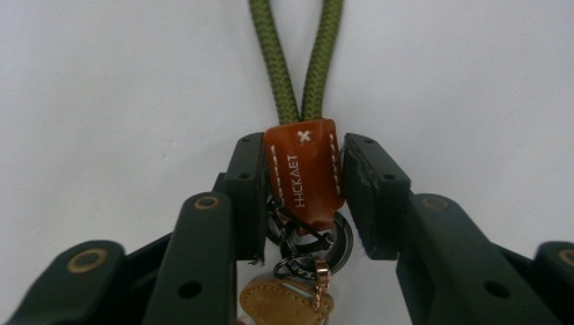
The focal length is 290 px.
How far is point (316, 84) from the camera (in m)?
0.10
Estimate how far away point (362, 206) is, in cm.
8.1
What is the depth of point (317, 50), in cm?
10.2
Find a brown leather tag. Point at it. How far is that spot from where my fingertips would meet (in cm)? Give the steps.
Where the fingertips would meet: at (300, 149), depth: about 10.8 cm
Brown leather tag: at (302, 146), depth: about 8.9 cm
Forward = object depth - fingertip depth = 8.9 - 10.8 = -1.9 cm
Right of the fingertips: about 0.0 cm
Down from the fingertips: about 0.0 cm
Total distance = sqrt(forward^2 + right^2 + down^2) = sqrt((-1.9)^2 + 0.0^2 + 0.0^2) = 1.9 cm
